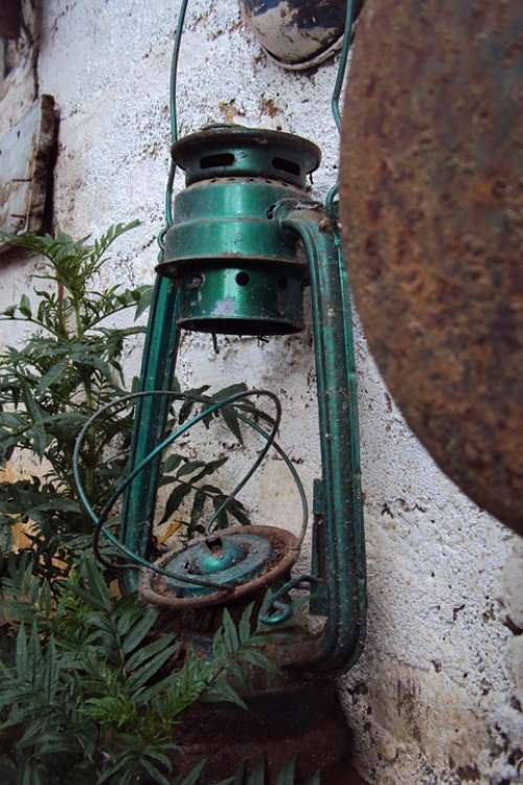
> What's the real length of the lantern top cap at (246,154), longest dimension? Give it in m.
Somewhere around 0.075m.
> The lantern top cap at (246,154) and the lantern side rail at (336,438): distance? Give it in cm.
The distance is about 15.5cm.
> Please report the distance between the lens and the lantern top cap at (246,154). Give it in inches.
About 24.3in.
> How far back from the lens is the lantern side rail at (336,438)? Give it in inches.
It's roughly 22.5in from the lens.
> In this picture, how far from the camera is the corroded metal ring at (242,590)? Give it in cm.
Approximately 58.1cm.
